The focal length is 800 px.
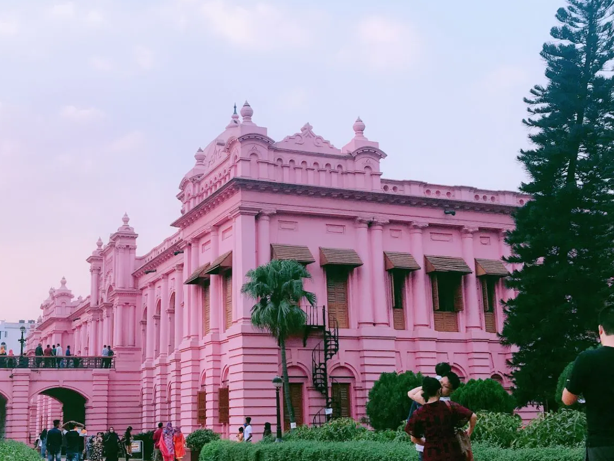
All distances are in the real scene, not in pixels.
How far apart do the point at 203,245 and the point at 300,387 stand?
7.98 metres

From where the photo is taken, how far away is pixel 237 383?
96.2 ft

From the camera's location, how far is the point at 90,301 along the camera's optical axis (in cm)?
5220

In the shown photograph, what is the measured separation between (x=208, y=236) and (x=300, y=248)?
4963 millimetres

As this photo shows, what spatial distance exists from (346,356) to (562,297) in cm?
850

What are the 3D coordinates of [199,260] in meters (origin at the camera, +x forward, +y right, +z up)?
(34.32, -4.65, -1.30)

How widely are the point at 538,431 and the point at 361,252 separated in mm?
19823

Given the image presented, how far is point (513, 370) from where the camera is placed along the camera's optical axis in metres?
32.8

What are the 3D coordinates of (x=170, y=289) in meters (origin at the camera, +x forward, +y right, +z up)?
(40.64, -7.07, -3.03)

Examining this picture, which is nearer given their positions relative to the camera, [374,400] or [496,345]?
[374,400]

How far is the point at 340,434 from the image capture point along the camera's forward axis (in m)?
21.5

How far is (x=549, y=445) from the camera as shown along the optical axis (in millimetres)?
12050

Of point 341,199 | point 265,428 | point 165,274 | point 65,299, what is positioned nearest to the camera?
point 265,428

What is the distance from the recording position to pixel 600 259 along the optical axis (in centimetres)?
2709

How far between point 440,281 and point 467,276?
138 centimetres

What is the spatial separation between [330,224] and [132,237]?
63.5 ft

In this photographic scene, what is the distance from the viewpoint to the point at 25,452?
1472 centimetres

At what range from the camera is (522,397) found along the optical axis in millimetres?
27226

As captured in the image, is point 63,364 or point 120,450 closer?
point 120,450

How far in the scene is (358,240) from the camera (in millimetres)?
32299

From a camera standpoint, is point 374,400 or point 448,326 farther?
point 448,326

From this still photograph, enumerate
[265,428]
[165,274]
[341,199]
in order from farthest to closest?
[165,274], [341,199], [265,428]

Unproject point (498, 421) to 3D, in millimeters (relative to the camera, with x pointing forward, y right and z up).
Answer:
(14427, 3443, -3448)
